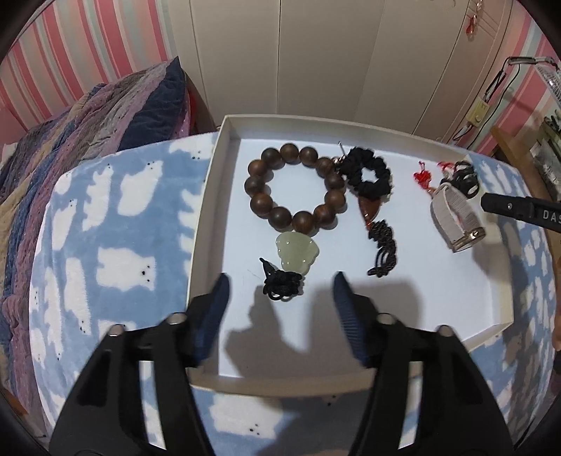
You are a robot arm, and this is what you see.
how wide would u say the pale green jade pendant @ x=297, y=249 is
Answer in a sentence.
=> The span of the pale green jade pendant @ x=297, y=249 from edge to edge is 3.2 cm.
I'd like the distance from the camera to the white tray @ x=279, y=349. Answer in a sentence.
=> From the viewpoint of this photo, the white tray @ x=279, y=349 is 14.6 cm away.
